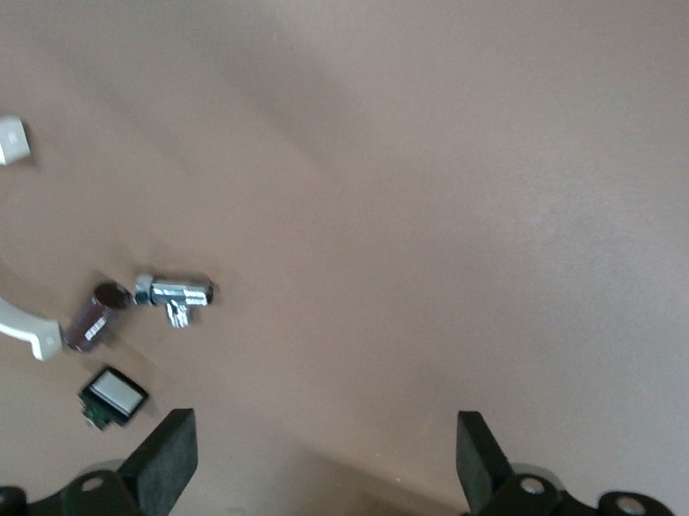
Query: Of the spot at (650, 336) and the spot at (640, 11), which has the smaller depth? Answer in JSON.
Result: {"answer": "spot at (640, 11)"}
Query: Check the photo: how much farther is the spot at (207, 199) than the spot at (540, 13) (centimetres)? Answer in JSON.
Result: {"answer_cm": 7.4}
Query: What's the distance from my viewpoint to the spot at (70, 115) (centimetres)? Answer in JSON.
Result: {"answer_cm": 32.1}
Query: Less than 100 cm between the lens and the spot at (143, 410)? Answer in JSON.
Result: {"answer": true}
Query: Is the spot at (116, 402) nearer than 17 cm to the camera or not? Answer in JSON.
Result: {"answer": false}
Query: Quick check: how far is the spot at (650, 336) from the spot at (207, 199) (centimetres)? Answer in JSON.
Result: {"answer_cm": 34.9}
